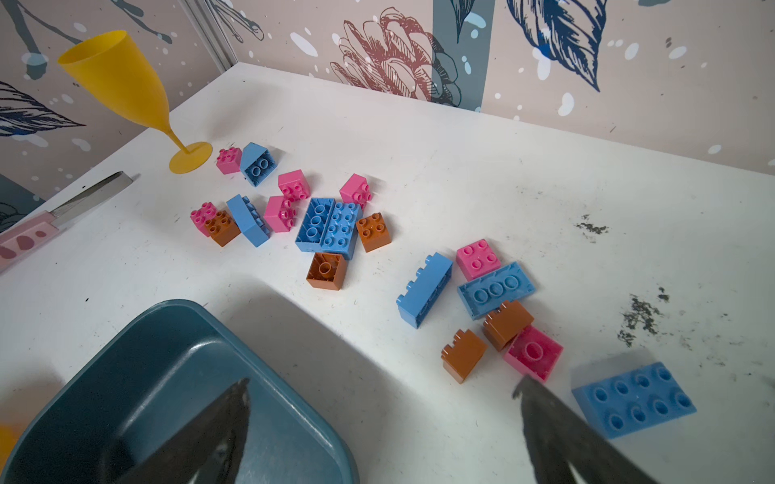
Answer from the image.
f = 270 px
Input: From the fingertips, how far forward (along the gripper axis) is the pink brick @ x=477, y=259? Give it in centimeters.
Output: 16.9
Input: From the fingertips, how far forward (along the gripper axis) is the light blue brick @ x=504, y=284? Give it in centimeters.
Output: 15.0
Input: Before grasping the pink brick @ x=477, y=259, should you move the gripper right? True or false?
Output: True.
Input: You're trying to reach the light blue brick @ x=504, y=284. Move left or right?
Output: right
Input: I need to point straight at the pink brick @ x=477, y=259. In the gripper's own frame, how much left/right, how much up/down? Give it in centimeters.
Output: right by 9.3; down by 5.3
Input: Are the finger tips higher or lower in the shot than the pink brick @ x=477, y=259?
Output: Lower.
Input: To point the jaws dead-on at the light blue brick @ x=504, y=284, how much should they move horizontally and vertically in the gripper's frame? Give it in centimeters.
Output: right by 11.5; down by 6.8
